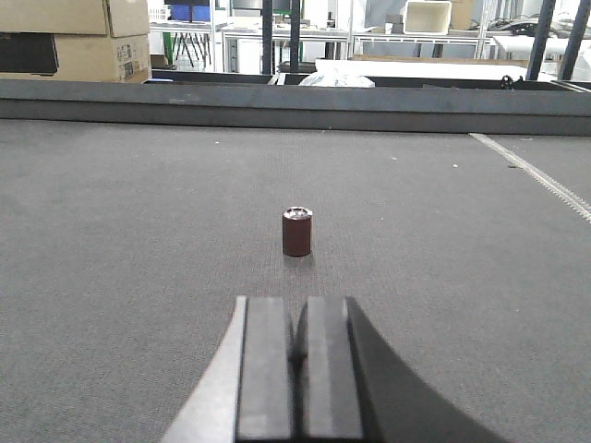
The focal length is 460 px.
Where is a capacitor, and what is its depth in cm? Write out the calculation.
Position in the image: (297, 231)
Edge pixels: (295, 257), (297, 207)
Apparent size = sqrt((297 - 295)^2 + (257 - 207)^2) = 50 px
Real size: about 4.9 cm
Depth = focal length * real size / apparent size = 460 * 4.9 / 50 = 45.1 cm
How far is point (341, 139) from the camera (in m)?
0.833
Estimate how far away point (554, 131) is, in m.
0.890
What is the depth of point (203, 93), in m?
0.861
